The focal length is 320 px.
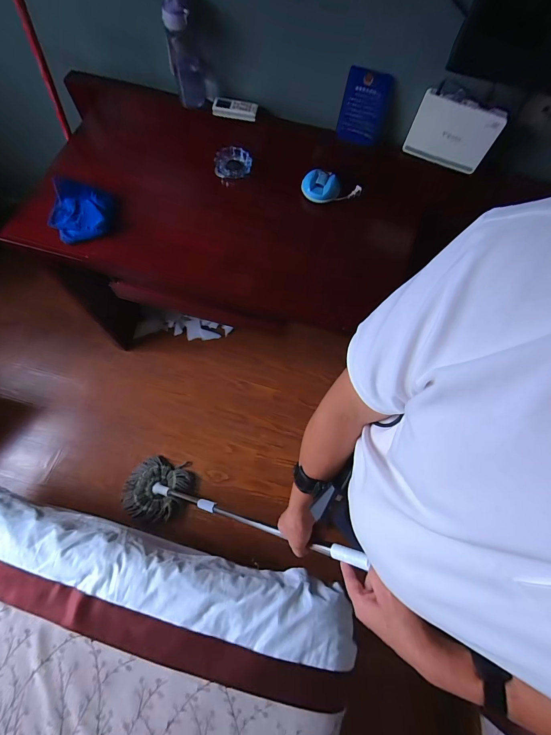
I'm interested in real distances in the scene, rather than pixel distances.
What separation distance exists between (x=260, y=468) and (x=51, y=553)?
0.820m

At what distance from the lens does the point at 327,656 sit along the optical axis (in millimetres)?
783

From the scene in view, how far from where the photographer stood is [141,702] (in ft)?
2.411

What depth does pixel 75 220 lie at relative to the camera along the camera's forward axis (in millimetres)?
895

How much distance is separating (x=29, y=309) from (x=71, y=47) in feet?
4.405

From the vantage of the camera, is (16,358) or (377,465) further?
(16,358)

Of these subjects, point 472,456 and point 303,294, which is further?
point 303,294

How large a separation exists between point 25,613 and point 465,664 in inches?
38.01

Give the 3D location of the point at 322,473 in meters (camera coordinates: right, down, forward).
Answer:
(0.077, 0.173, 0.520)

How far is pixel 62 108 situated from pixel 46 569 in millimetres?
1366

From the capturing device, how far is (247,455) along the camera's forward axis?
4.870 feet

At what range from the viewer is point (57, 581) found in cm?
80.6

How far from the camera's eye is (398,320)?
0.969ft

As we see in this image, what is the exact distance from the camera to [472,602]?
0.855 ft

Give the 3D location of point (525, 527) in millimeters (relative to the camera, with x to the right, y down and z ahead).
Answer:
(152, 97, 192)

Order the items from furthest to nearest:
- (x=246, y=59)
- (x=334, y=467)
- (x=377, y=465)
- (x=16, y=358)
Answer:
(x=16, y=358)
(x=246, y=59)
(x=334, y=467)
(x=377, y=465)

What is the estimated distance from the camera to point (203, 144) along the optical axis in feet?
3.382

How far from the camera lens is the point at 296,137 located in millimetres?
929

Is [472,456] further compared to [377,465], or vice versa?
[377,465]

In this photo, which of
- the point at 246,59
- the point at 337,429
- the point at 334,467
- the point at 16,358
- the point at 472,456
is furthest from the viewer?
the point at 16,358

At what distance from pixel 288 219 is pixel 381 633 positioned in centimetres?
104.8

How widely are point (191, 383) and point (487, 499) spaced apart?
1527 mm

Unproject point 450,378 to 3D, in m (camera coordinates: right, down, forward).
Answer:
(0.123, 0.008, 0.221)
